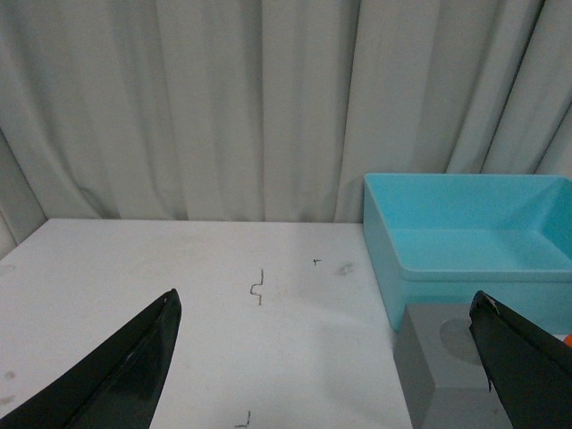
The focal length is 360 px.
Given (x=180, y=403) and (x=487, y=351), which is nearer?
(x=487, y=351)

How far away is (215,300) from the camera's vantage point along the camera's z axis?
46.9 centimetres

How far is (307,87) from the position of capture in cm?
48.5

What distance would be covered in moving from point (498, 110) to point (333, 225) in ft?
0.981

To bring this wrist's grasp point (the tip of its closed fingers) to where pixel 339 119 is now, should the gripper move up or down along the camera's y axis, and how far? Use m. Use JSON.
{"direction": "up", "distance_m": 0.166}

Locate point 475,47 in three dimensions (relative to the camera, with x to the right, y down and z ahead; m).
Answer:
(0.250, -0.226, 0.464)

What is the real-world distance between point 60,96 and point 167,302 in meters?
0.553

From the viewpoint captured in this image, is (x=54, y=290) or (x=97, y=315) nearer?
(x=97, y=315)

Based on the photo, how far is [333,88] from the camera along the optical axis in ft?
1.593

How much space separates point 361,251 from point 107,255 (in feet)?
1.293

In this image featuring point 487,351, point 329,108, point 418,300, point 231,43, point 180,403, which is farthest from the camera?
point 329,108

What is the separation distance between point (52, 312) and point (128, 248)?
143mm

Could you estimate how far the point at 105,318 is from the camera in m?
0.446

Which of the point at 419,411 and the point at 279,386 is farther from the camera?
the point at 279,386

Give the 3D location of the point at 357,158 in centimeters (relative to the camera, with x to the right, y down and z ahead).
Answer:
(10.8, -9.2, 53.9)

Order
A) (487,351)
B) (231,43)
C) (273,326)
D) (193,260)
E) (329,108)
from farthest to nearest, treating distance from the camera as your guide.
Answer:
1. (193,260)
2. (329,108)
3. (231,43)
4. (273,326)
5. (487,351)

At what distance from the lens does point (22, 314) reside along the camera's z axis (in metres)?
0.454

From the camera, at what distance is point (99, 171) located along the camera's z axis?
58.4 centimetres

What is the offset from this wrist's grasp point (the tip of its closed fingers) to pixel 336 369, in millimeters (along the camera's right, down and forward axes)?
(45, 138, 277)

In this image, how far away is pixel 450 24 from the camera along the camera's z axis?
17.65 inches

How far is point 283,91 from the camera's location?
489mm

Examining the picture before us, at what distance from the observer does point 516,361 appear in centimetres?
8.2

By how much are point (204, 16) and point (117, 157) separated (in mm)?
251

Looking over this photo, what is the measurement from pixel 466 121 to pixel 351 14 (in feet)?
0.728

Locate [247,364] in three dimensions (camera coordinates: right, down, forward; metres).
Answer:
(-0.042, 0.157, 0.386)

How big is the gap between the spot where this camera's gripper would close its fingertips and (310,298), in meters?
0.378

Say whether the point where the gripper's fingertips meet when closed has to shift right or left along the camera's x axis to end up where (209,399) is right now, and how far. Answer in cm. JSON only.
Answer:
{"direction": "left", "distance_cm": 8.4}
